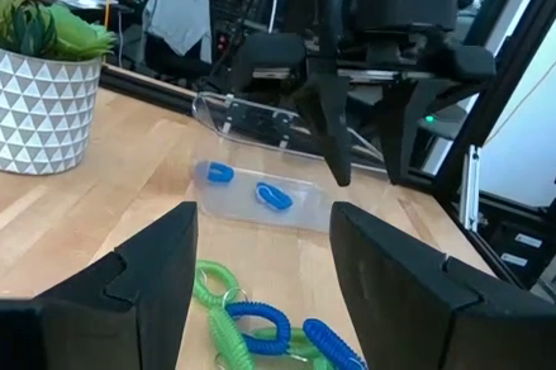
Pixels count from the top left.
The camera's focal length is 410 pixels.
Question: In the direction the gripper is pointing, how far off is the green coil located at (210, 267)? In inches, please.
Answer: Around 8.4 in to go.

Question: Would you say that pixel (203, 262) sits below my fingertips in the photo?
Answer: Yes.

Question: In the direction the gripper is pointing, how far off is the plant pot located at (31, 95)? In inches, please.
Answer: Around 11.5 in to go.

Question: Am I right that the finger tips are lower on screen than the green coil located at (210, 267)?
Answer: No.

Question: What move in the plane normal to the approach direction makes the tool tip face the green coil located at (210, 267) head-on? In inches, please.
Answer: Shift 0.7 in to the left and 6.9 in down.

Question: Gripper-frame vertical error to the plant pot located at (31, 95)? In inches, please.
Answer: For the arm to point straight at the plant pot located at (31, 95), its up/down shift in the tool frame is 1.3 in down.

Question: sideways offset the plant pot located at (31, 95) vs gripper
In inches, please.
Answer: Close to 7.6 in to the left.

